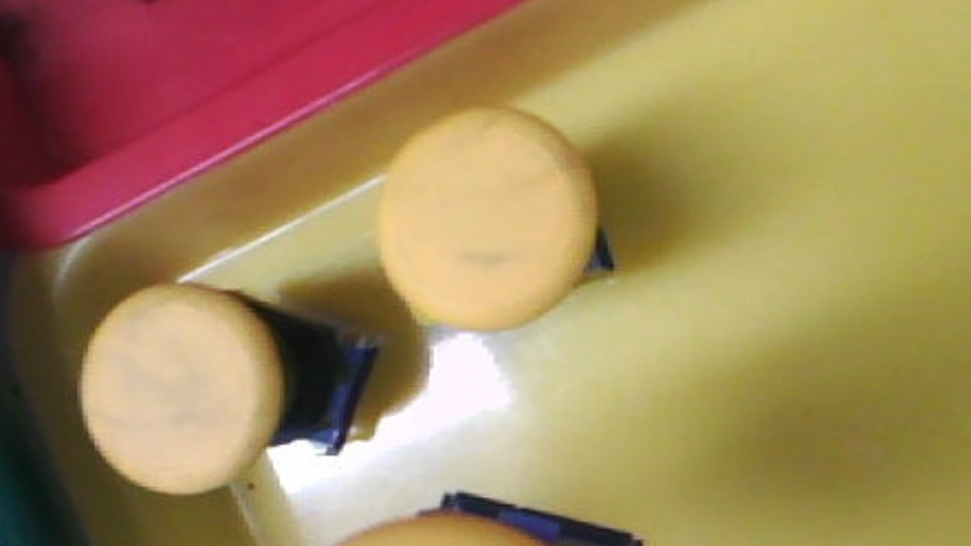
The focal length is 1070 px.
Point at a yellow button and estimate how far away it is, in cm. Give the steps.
Position in the image: (181, 368)
Opposite edges: (182, 285), (182, 492)
Span in the image = 492 − 285 = 207 px
True span ≈ 3.8 cm
Depth = focal length × true span ÷ span in the image = 1070 × 3.8 ÷ 207 = 19.6 cm
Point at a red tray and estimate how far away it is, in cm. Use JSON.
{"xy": [60, 100], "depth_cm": 28.3}
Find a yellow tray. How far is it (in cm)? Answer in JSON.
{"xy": [842, 384], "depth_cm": 24.7}
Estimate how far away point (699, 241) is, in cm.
25.3
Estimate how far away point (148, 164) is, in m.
0.249
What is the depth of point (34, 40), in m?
0.285
